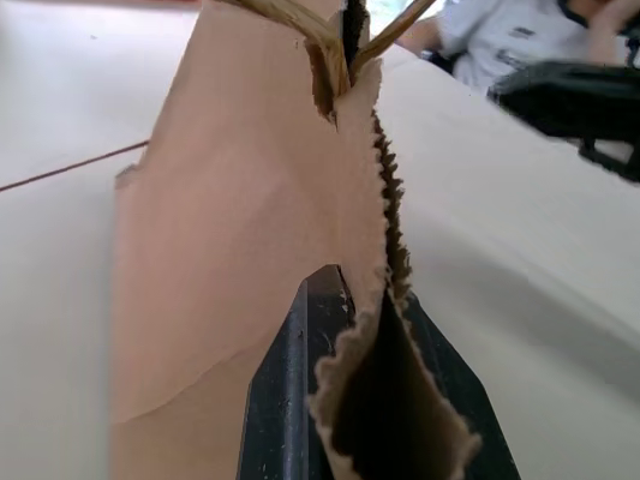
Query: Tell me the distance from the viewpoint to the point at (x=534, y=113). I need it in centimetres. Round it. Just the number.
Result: 19
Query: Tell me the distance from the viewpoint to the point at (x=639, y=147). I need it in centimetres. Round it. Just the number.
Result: 21
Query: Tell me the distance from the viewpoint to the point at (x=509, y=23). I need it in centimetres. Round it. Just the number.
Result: 101
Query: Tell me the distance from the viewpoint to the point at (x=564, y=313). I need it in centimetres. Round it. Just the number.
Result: 31
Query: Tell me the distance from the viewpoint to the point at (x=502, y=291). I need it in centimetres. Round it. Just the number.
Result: 30
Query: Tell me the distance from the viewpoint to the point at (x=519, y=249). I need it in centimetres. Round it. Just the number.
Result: 35
